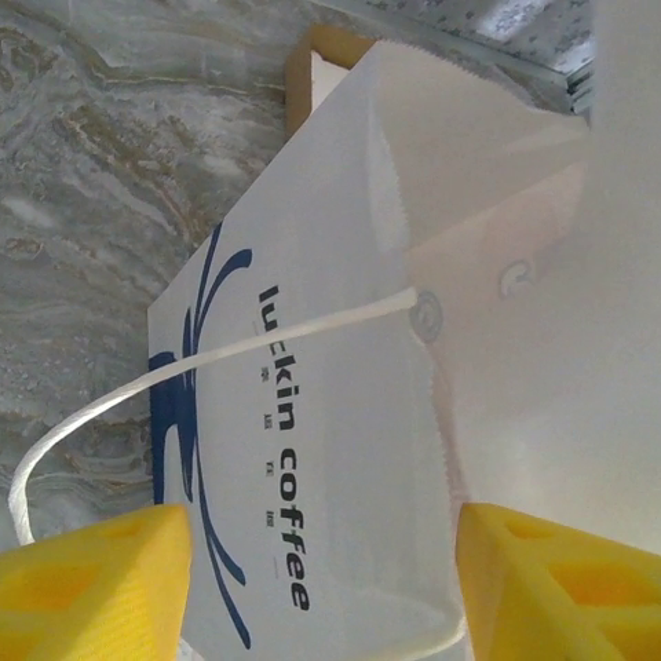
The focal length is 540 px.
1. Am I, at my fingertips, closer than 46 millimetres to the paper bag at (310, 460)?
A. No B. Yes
A
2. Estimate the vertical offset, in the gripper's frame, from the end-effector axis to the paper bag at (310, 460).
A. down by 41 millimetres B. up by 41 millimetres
A
